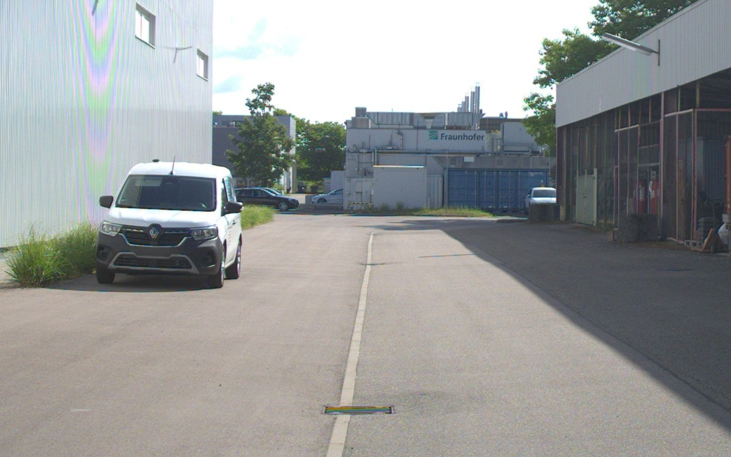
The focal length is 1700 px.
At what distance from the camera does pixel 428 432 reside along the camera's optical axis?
10974mm

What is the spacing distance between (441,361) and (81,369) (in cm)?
329

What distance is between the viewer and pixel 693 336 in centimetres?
1684

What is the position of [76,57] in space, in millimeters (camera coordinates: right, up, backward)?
(-6347, 3725, -37282)

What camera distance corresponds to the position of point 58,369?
543 inches

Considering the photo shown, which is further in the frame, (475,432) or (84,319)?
(84,319)

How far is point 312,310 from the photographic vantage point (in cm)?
2103

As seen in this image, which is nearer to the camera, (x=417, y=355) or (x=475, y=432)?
(x=475, y=432)

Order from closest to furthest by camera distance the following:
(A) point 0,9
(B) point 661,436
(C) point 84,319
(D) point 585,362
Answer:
1. (B) point 661,436
2. (D) point 585,362
3. (C) point 84,319
4. (A) point 0,9

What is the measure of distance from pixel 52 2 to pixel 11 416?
24555 mm

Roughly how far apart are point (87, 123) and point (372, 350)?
2344 cm

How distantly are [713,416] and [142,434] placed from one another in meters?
3.72

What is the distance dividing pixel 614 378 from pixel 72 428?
15.4ft

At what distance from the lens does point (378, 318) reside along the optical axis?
20093 mm

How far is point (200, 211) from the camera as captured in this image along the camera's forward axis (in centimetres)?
2434

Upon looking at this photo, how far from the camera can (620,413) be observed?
1154 cm

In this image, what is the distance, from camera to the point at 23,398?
39.3ft

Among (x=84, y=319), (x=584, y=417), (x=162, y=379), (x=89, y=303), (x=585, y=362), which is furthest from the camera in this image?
(x=89, y=303)

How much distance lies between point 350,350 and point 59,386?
167 inches

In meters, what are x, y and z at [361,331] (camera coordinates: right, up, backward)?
(-0.05, -1.12, -18.47)

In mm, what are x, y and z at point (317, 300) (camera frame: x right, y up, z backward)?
(-643, -952, -22695)

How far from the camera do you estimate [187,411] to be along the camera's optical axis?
1171 cm

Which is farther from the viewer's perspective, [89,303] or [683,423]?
[89,303]
